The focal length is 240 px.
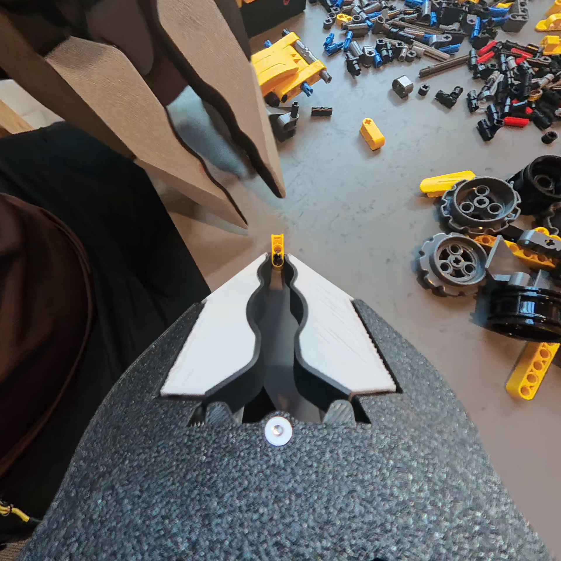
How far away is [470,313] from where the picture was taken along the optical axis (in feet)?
0.466

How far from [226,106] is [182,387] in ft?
0.412

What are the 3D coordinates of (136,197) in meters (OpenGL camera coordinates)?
(-0.212, 0.123, -0.347)

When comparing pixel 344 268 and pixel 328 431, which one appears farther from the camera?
pixel 344 268

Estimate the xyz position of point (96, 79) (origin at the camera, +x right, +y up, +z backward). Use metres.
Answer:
(-0.074, 0.081, -0.095)

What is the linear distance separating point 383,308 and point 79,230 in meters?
0.362

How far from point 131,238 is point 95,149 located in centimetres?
12.8

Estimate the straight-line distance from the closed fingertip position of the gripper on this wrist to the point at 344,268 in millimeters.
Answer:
42

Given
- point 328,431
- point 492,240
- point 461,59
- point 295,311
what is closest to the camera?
point 328,431

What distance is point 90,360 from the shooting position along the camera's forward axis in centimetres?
22.8

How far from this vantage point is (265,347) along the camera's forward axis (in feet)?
0.462

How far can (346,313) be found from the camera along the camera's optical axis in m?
0.090

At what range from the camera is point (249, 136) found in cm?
12.0

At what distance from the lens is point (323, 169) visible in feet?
0.564

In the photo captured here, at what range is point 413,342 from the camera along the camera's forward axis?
13.9 cm

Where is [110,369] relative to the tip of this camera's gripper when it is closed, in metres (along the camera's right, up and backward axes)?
(-0.162, -0.099, -0.071)

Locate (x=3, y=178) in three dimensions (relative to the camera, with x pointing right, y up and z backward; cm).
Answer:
(-34.6, 12.7, -29.4)

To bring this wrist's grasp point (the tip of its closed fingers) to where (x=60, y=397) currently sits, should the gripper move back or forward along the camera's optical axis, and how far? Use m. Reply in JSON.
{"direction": "forward", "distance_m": 0.064}

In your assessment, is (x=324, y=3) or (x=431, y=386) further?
(x=324, y=3)

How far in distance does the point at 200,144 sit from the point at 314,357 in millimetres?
183

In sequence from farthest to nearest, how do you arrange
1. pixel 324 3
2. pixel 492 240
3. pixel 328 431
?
pixel 324 3 > pixel 492 240 > pixel 328 431

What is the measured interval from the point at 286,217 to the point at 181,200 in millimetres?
77

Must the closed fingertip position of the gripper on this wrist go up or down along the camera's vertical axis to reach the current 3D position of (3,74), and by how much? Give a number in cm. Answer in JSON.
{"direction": "up", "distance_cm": 17.5}

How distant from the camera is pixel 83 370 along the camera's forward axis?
0.226m

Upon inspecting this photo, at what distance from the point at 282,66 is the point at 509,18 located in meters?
0.203

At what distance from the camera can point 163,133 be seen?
0.354 ft

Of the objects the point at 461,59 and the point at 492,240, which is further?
the point at 461,59
